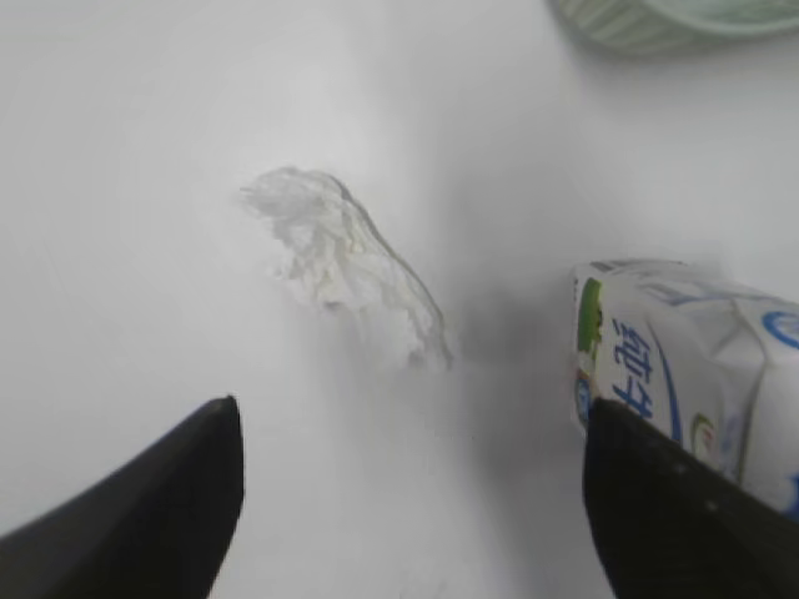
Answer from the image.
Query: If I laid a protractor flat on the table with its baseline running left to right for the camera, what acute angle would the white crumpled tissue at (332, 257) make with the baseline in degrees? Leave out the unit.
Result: 52
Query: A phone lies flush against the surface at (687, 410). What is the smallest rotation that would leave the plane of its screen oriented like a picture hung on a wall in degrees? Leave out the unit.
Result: 4
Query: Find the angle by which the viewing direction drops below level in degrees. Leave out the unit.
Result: 77
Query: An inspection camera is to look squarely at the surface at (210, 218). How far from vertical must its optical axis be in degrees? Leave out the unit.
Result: 0
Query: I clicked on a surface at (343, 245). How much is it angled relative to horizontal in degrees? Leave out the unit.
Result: 43
